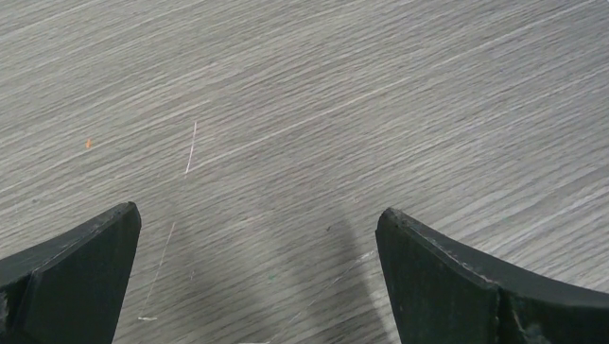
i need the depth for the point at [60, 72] 0.212 m
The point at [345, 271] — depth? 0.178 m
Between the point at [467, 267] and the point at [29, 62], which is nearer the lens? The point at [467, 267]
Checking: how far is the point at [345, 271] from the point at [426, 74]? 0.110 m
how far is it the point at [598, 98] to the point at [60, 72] 0.279 m
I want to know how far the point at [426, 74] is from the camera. 0.216 m
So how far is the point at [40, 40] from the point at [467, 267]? 0.247 m
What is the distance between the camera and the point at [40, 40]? 0.220 m
